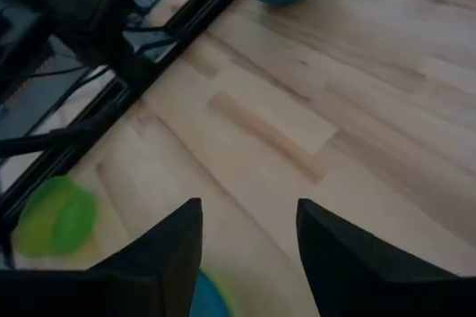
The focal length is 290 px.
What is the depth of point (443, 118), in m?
0.271
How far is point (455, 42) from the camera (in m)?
0.297
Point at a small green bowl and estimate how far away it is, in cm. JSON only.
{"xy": [55, 214], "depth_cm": 46.0}
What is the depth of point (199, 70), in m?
0.457
